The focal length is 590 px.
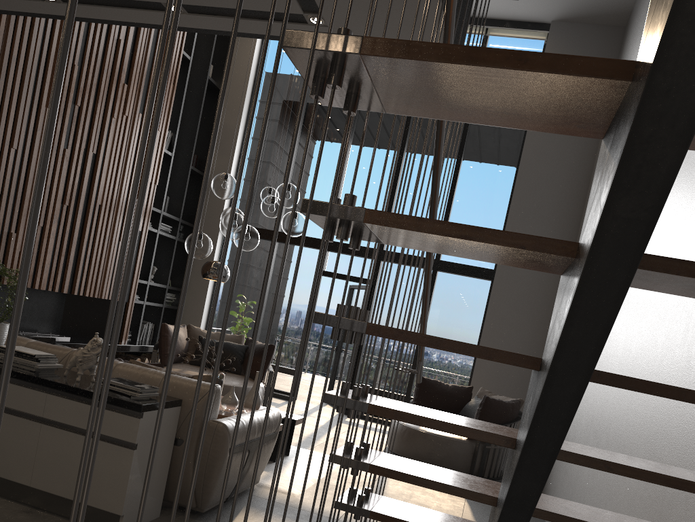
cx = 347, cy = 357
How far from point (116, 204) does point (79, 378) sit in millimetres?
4635

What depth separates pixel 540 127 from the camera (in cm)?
110

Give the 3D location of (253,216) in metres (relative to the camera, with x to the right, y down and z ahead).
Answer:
(-1.50, -2.25, 9.47)

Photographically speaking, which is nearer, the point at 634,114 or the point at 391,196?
the point at 634,114

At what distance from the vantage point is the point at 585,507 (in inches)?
77.3

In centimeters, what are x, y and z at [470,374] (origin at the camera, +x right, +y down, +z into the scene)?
(179, 24, 867)

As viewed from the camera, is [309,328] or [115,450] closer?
[309,328]

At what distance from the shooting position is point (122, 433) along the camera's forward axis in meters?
3.06

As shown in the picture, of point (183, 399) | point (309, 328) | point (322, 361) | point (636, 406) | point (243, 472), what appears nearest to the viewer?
point (309, 328)

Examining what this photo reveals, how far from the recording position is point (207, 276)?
6576mm

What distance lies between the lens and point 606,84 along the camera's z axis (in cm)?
89

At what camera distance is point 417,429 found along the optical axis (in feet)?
21.2

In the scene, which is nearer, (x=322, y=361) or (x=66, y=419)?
(x=66, y=419)

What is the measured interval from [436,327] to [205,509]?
580 cm

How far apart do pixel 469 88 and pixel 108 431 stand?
2.67 meters

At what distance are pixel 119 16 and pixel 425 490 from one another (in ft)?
13.8

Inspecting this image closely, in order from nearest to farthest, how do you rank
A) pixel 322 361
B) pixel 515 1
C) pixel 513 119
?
pixel 513 119, pixel 515 1, pixel 322 361

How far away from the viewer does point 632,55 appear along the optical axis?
6.40 metres

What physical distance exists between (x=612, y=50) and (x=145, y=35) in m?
6.02

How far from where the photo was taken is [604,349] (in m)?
4.21

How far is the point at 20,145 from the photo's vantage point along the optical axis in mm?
5726

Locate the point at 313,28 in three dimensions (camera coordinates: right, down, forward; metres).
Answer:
(-0.16, -1.55, 2.81)

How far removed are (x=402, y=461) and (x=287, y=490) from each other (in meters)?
2.53
